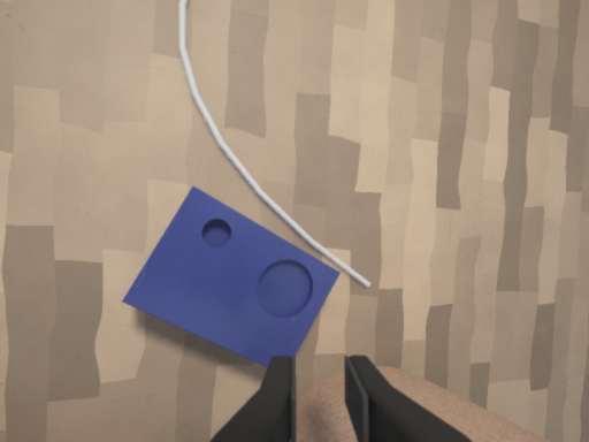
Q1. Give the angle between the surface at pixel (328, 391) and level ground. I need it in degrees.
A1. 81

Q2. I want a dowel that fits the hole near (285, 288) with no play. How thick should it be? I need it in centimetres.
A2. 3.1

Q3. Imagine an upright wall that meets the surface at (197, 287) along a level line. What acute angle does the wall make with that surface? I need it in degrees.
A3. 90

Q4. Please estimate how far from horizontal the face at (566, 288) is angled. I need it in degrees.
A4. 0

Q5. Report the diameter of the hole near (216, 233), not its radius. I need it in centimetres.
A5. 1.4

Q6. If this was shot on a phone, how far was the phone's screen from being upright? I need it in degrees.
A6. 72

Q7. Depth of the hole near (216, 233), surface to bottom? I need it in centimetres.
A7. 0.9

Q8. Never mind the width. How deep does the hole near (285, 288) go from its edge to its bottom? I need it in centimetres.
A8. 0.5

